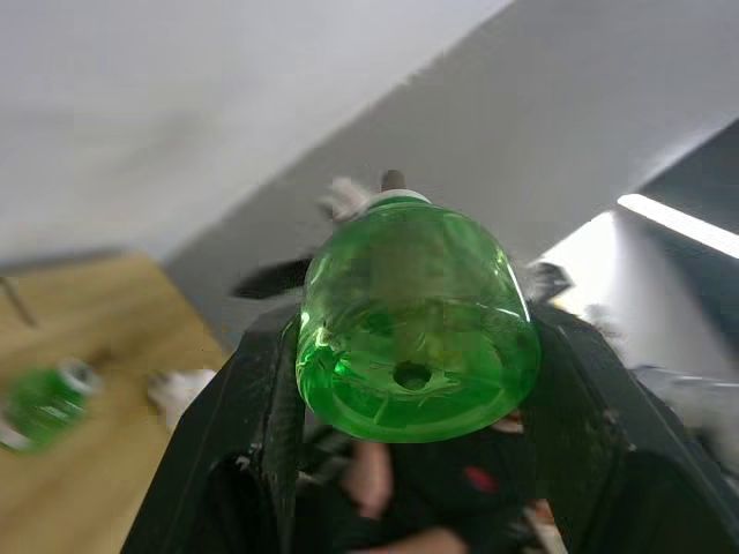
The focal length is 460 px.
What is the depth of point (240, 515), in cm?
6.2
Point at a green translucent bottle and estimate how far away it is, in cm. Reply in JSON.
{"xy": [419, 341], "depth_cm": 7.5}
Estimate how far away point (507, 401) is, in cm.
8.1
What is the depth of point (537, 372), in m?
0.079
